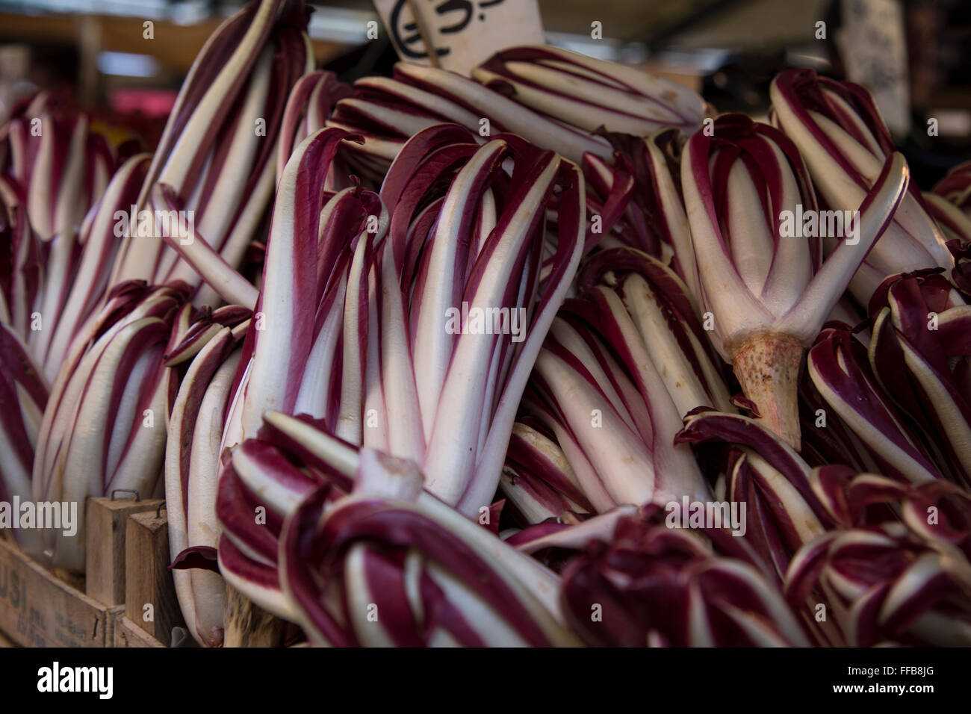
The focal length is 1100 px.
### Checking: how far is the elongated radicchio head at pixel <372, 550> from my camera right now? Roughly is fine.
19 in

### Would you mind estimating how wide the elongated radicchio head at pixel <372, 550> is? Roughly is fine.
3 in

